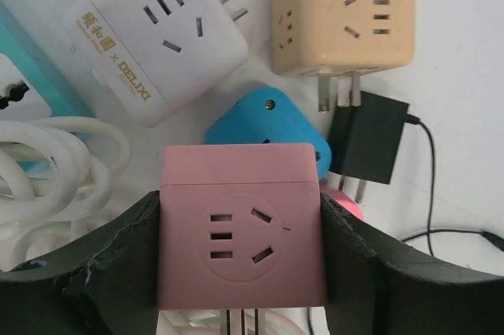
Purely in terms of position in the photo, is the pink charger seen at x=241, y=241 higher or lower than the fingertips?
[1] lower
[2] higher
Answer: [1]
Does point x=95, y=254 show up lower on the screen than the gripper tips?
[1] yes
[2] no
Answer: [1]
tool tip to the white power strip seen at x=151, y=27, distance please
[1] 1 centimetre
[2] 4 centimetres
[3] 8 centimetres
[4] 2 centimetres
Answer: [3]
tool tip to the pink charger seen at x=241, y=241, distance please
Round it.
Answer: 4 centimetres
